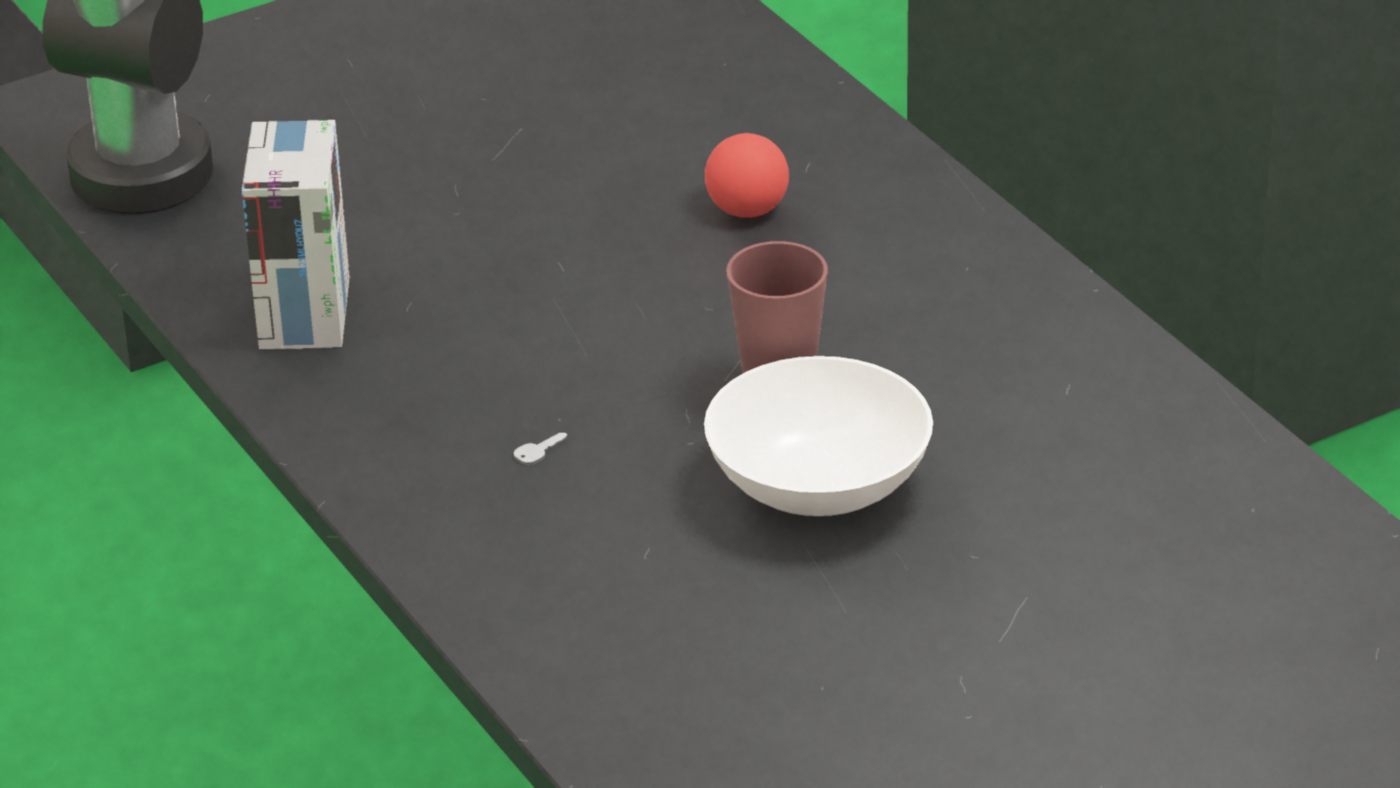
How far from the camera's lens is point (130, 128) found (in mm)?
3378

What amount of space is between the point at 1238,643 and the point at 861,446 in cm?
35.9

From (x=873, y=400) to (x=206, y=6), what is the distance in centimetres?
220.6

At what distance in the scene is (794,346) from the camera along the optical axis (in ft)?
10.239

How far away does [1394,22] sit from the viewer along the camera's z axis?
13.203 ft

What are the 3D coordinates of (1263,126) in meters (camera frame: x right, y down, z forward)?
(0.568, -0.270, 4.019)

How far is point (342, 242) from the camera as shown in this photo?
10.707 feet

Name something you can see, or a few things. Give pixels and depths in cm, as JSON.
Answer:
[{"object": "cup", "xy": [776, 301], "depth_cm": 308.6}, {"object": "bowl", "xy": [818, 433], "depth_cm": 311.3}]

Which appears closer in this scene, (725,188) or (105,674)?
(725,188)

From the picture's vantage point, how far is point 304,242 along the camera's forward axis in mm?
3175

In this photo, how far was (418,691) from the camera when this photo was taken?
4.006 metres

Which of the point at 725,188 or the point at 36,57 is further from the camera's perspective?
the point at 36,57

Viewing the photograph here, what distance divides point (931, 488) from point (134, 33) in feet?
2.574

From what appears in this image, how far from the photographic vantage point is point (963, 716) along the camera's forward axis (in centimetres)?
284.9

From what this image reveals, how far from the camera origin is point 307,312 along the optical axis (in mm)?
3215

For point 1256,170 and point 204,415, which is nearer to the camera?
point 1256,170

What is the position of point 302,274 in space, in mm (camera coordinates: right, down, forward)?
(-318, -96, 3193)

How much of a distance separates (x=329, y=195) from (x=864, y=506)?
50.7 cm
